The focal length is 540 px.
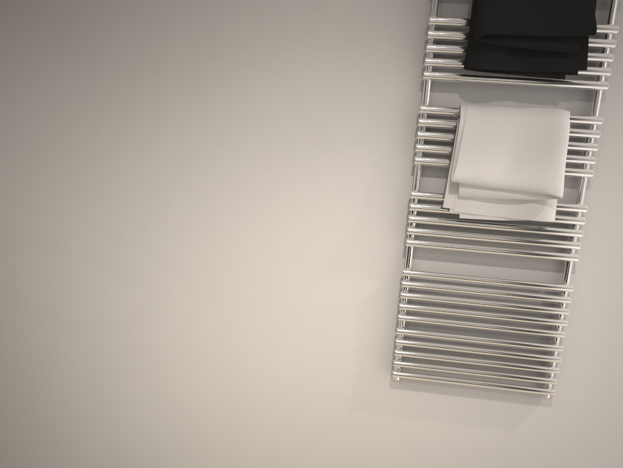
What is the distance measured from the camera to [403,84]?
58.7 inches

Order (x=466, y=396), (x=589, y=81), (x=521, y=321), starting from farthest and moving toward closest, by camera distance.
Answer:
(x=466, y=396) → (x=521, y=321) → (x=589, y=81)

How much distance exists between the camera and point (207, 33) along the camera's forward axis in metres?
1.53

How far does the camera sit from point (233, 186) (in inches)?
63.3

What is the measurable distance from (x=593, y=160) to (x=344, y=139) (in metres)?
0.67

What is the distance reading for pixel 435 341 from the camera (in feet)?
5.35

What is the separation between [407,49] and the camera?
1.47 metres

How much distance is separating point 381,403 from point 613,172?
0.96 meters

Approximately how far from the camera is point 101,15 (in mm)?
1552

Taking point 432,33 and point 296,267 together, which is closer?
point 432,33

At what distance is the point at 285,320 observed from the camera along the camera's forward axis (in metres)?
1.67

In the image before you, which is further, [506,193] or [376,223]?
[376,223]

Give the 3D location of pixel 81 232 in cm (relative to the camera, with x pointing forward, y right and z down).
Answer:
(170, -72, 5)

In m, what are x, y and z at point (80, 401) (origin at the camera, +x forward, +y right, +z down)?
(1.82, -0.78, 0.62)

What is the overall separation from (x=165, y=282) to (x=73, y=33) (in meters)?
0.79

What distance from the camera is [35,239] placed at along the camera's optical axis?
172 cm

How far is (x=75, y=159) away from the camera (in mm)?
1650

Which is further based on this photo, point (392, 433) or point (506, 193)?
point (392, 433)

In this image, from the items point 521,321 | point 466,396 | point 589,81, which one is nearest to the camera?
point 589,81

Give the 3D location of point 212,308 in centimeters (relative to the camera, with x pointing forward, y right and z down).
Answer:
(170, -31, 29)

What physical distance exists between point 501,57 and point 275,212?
744 millimetres

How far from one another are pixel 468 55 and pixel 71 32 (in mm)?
1125

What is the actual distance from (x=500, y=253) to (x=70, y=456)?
1591mm
